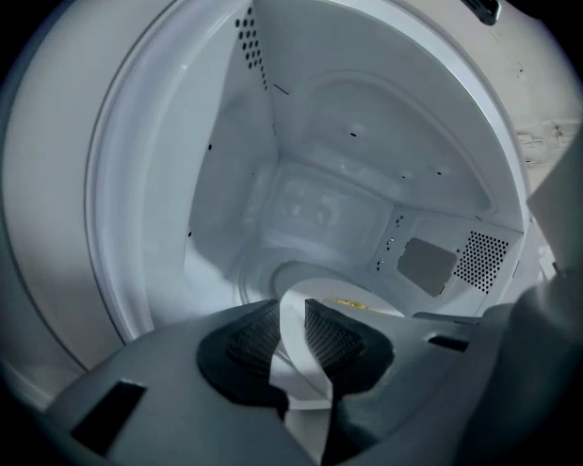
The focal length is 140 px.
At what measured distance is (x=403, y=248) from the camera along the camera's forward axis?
9.11 inches

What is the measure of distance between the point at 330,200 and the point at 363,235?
11.0 centimetres

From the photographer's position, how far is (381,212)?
0.921 ft

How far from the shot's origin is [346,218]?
289 millimetres

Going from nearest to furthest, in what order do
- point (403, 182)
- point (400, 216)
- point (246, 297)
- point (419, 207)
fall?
point (246, 297), point (403, 182), point (419, 207), point (400, 216)

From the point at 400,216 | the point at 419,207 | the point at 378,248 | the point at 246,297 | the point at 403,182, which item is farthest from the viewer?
the point at 378,248

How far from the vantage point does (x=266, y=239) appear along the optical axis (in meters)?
0.289

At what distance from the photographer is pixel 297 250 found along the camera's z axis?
0.294 m

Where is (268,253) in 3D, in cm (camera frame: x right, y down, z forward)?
(-3.9, 3.6, 24.5)

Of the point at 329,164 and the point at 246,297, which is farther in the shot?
the point at 329,164

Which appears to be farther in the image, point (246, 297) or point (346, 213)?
point (346, 213)

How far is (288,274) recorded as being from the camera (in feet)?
0.664

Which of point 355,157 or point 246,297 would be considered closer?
point 246,297

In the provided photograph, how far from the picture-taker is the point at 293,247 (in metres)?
0.299

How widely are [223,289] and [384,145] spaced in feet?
0.767

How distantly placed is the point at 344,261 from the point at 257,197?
23.0 centimetres

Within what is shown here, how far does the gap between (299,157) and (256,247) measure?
17.7 cm

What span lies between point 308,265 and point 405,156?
0.732 ft

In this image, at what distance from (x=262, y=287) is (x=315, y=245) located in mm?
173

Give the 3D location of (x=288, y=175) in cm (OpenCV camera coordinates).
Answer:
(-0.6, -11.1, 26.3)

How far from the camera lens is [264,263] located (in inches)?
8.24

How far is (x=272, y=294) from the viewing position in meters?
0.149

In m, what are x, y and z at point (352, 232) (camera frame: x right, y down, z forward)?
(0.134, -0.002, 0.296)
